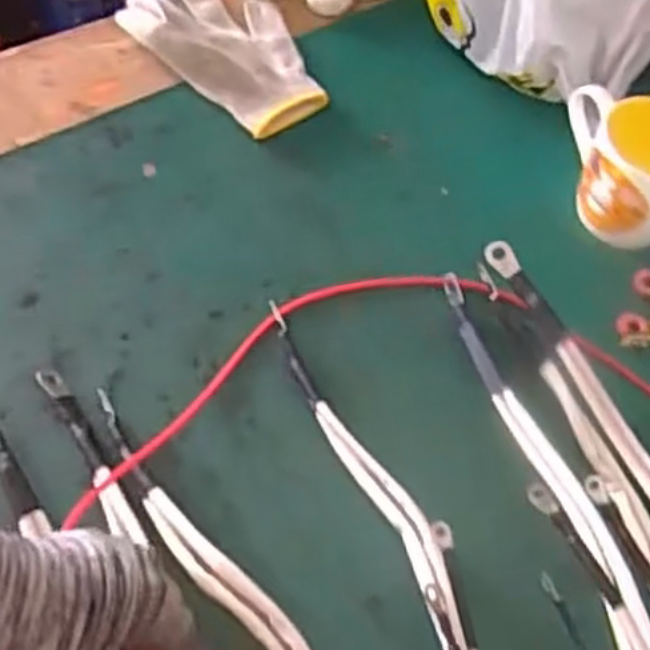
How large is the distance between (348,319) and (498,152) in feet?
0.69

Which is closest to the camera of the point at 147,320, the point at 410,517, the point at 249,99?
the point at 410,517

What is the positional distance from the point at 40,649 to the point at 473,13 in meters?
0.58

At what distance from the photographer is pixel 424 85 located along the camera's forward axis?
32.56 inches

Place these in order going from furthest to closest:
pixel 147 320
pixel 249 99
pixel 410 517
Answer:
pixel 249 99
pixel 147 320
pixel 410 517

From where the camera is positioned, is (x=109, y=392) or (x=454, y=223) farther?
(x=454, y=223)

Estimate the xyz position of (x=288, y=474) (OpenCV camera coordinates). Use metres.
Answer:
(-0.023, 0.095, 0.635)

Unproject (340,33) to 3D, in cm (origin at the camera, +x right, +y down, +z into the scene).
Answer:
(1.4, -26.6, 85.4)

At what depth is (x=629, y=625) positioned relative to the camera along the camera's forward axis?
1.808ft

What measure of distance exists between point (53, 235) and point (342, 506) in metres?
0.29

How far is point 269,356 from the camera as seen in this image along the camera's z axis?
67.0cm

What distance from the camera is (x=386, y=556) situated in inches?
24.17

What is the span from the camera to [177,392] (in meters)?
0.66

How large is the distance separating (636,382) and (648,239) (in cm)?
12.3

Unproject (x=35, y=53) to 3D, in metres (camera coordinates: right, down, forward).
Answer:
(-0.248, -0.232, 0.809)

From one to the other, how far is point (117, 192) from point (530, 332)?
0.33m

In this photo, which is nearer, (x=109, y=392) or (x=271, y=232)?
(x=109, y=392)

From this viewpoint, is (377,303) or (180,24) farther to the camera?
(180,24)

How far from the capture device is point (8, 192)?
28.76 inches

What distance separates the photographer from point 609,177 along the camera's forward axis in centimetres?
70.1

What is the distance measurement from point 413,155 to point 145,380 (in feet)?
0.95

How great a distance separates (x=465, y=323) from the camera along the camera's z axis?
2.275ft

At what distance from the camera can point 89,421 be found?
635 mm
